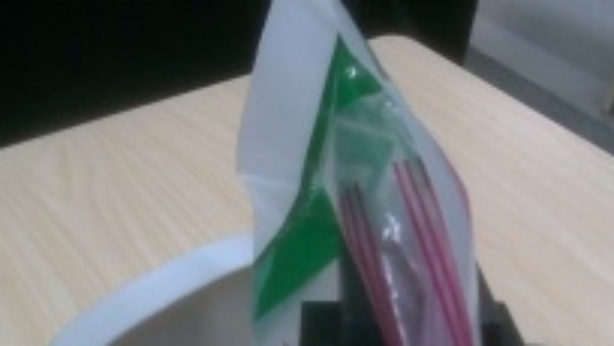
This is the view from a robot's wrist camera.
which is deeper the spot at pixel 389,278 or the spot at pixel 455,133 -> spot at pixel 455,133
Could you figure out which of the spot at pixel 443,112 and the spot at pixel 242,251 is farther away? -> spot at pixel 443,112
I want to know how far the spot at pixel 410,176 is from the camera. [mm] -> 88
The spot at pixel 437,100 is how far from the spot at pixel 455,133 (mm)? -> 48
what is distance of the spot at pixel 437,100 to the camera
[mm] -> 540
What's the distance from my viewpoint to the spot at pixel 389,109 (mm)? -> 94
